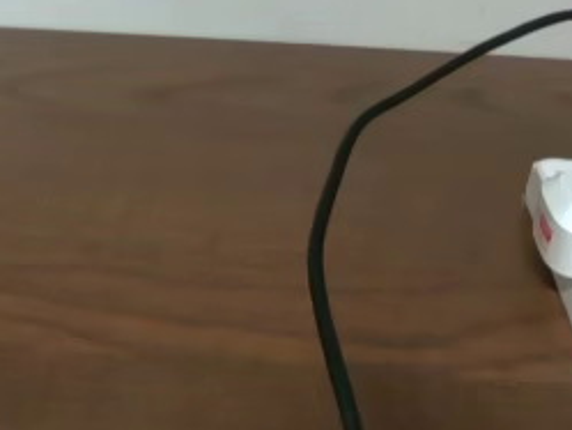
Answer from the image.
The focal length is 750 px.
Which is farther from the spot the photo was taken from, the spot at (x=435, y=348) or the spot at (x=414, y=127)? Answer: spot at (x=414, y=127)
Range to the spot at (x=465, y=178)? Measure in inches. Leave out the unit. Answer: 18
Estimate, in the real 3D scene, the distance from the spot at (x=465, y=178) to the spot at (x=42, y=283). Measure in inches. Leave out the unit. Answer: 10
